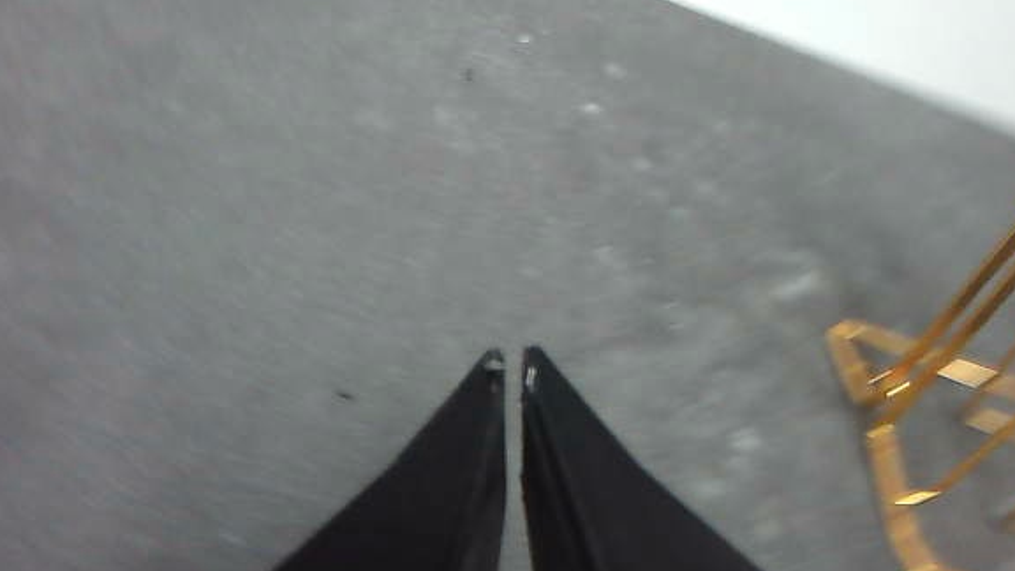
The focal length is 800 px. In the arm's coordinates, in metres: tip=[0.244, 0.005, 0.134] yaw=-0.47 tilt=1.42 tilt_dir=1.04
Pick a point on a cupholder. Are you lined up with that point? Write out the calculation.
Cupholder: at (924, 427)
Spot straight below the gripper: below the image
Offset right in the image ≈ 0.232 m
Offset up in the image ≈ 0.161 m
Image right, in the arm's axes = (cos(yaw), sin(yaw)) = (cos(-0.47), sin(-0.47)) = (0.892, -0.453)
Image up, in the arm's axes = (-sin(yaw), cos(yaw)) = (0.453, 0.892)
Move = offset right * image right + offset up * image up = 0.232 * (0.892, -0.453) + 0.161 * (0.453, 0.892) = (0.280, 0.039) m
New position = tip + move = (0.244, 0.005) + (0.280, 0.039) = (0.524, 0.044) m
Length of the move = sqrt(0.280^2 + 0.039^2) = 0.283 m
Lined up (within 0.02 m)? 0.283 >= 0.02, so no
